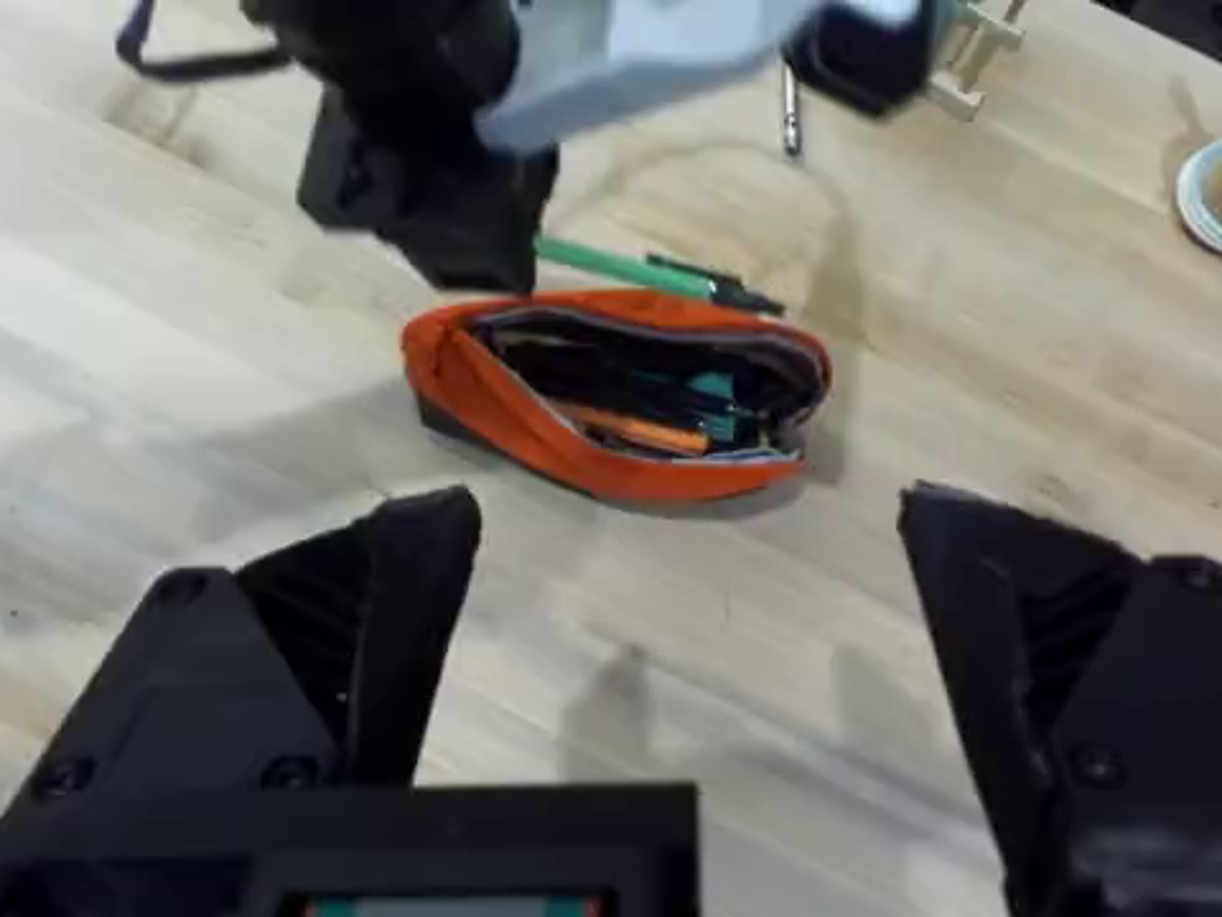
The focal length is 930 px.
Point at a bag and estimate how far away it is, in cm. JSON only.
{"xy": [647, 393], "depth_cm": 51.8}
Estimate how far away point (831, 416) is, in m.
0.556
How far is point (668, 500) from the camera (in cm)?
53.5
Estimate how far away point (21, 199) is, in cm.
54.9
